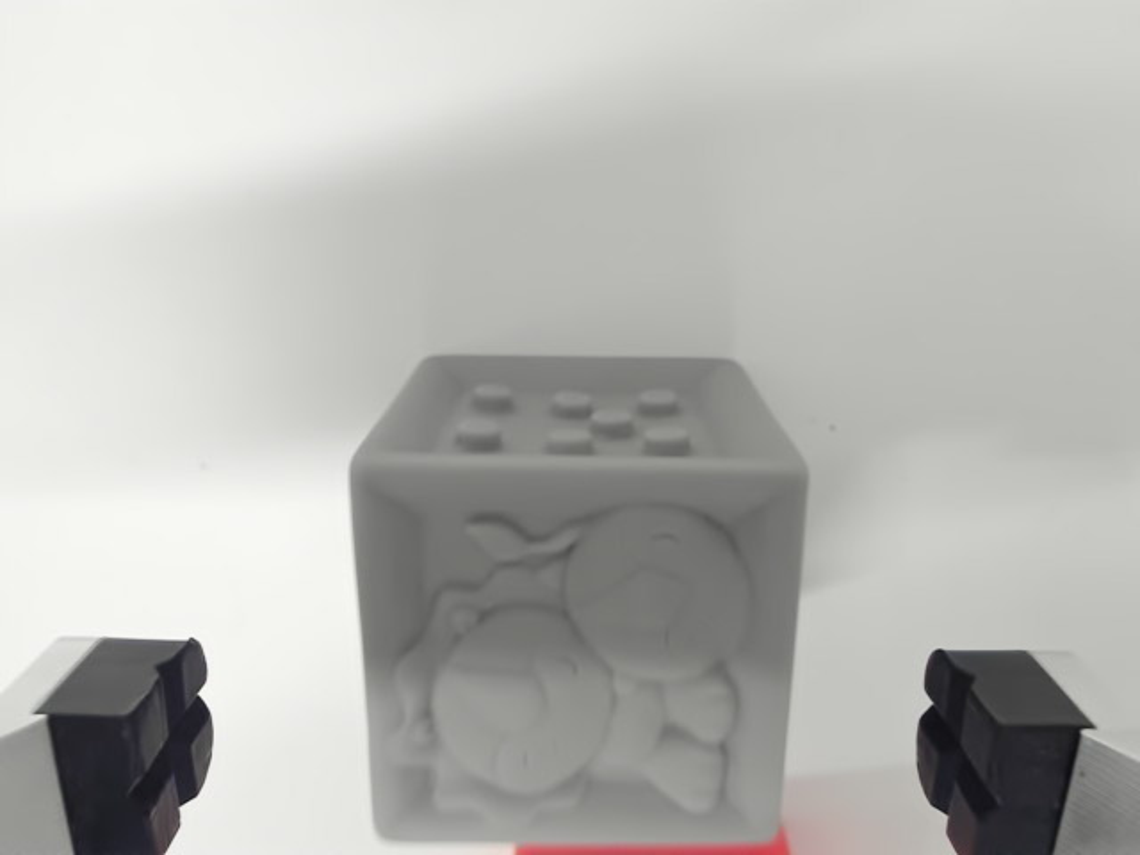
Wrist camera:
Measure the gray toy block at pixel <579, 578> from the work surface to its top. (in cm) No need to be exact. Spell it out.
Five centimetres.
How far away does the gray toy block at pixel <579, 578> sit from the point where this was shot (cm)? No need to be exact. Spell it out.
Eleven centimetres.
